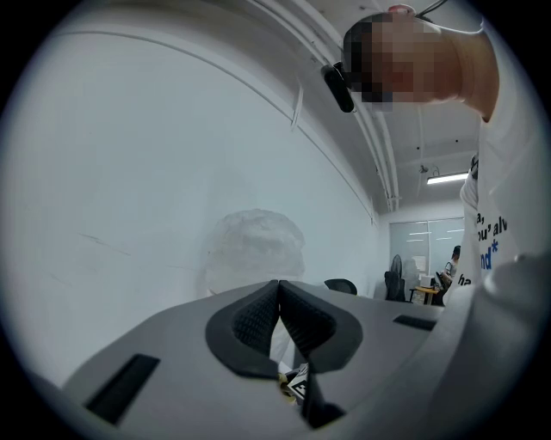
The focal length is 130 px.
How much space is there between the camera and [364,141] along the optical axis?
5.096ft

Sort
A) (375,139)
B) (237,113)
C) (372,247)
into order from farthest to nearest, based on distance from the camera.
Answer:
(372,247) > (375,139) > (237,113)

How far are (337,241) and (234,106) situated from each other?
113.2 cm

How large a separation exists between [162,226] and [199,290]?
0.229 m

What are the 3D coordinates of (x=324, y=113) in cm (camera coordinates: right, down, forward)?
(52.5, -116.7, 115.8)

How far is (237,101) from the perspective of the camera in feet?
1.615

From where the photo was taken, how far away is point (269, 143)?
611 mm

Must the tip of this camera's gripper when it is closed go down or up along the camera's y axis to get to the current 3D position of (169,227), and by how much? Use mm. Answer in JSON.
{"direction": "up", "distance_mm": 26}

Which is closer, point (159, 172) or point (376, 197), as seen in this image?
point (159, 172)

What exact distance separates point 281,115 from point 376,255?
325.6 centimetres

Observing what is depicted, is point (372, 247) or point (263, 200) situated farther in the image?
point (372, 247)

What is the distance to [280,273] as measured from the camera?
0.805 ft

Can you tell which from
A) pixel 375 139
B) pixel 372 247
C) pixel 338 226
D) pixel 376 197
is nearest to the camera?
pixel 338 226

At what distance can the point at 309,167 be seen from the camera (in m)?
0.828

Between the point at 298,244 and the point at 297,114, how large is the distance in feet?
3.108

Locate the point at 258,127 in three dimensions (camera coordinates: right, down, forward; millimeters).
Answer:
(-90, -455, 572)

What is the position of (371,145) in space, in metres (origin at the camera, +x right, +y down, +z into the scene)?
(1.202, -0.921, 1.304)

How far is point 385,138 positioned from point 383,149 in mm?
207

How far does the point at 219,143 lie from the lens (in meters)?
0.437

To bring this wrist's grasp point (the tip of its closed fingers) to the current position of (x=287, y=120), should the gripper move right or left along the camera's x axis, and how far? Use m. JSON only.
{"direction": "right", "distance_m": 0.060}

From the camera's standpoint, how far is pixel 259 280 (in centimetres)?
22.8

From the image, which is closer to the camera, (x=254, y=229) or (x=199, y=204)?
(x=254, y=229)

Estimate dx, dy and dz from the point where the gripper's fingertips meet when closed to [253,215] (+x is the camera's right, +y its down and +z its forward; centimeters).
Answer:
(-5.9, -6.0, 17.6)

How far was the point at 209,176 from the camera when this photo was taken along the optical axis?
0.411 meters

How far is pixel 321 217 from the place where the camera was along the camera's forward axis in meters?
0.865

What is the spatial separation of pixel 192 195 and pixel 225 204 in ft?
0.377

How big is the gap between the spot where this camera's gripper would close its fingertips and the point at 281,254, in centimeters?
14.9
